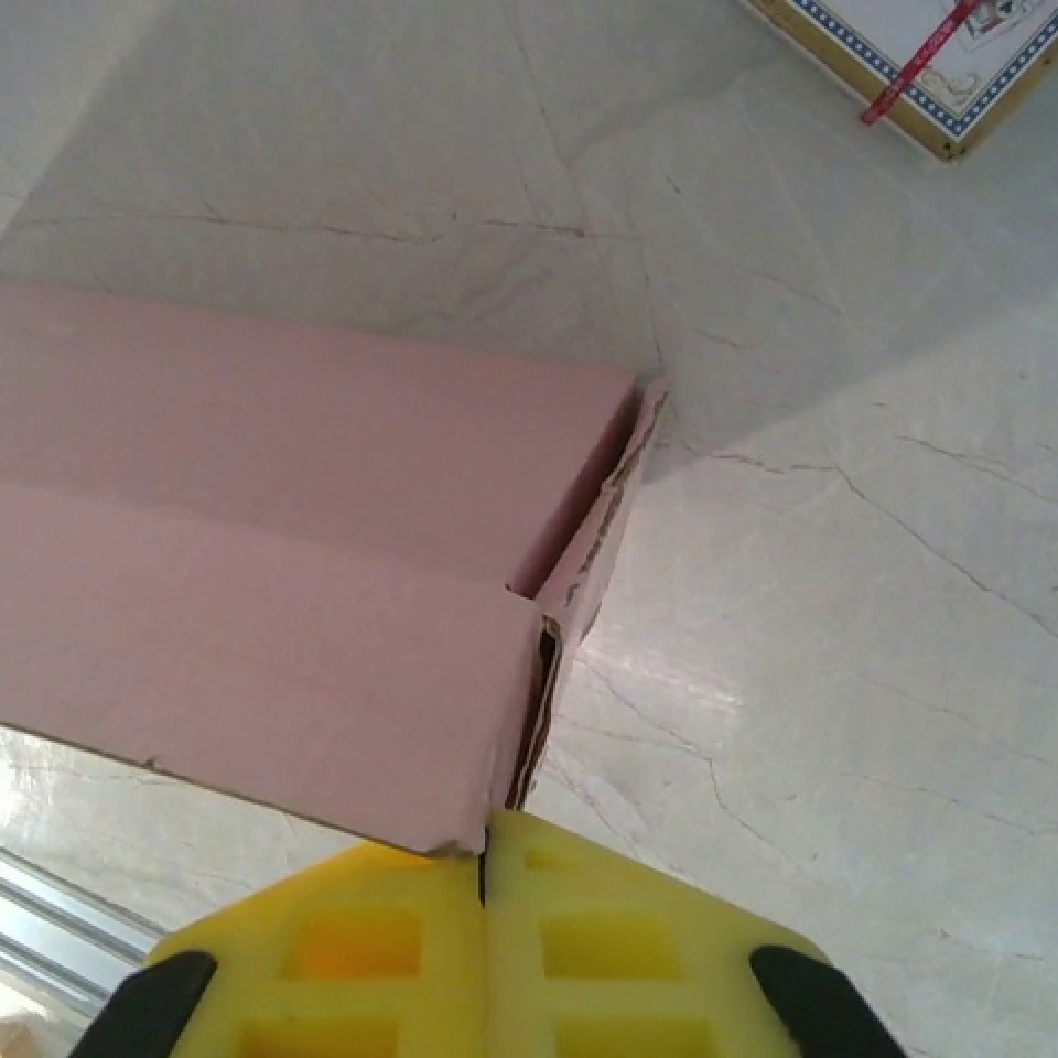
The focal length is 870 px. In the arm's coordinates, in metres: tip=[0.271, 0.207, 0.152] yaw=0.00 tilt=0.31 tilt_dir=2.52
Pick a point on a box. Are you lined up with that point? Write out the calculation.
Box: at (287, 567)
Spot straight below the gripper: (614, 523)
Error right in the image ≈ -0.024 m
Error up in the image ≈ 0.028 m, ignoring height (the point only appears below the landing spot because of the viewpoint)
Image right, in the arm's axes = (cos(yaw), sin(yaw)) = (cos(0.00), sin(0.00)) = (1.000, 0.000)
Image up, in the arm's axes = (-sin(yaw), cos(yaw)) = (0.000, 1.000)
Move = error right * image right + error up * image up = -0.024 * (1.000, 0.000) + 0.028 * (0.000, 1.000) = (-0.024, 0.028) m
New position = tip + move = (0.271, 0.207) + (-0.024, 0.028) = (0.247, 0.235) m
Length of the move = sqrt((-0.024)^2 + 0.028^2) = 0.037 m
Lined up (within 0.02 m)? 0.037 >= 0.02, so no
